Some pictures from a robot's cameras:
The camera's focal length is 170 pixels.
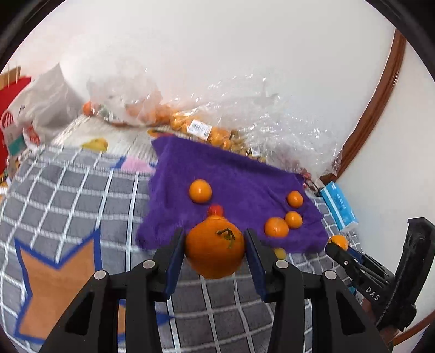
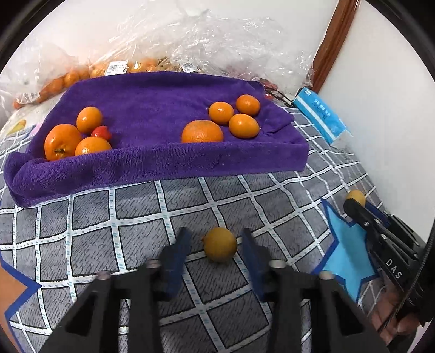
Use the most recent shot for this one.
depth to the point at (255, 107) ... 253 millimeters
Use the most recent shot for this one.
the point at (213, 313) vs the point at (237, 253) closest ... the point at (213, 313)
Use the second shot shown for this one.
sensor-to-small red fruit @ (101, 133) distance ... 133 millimeters
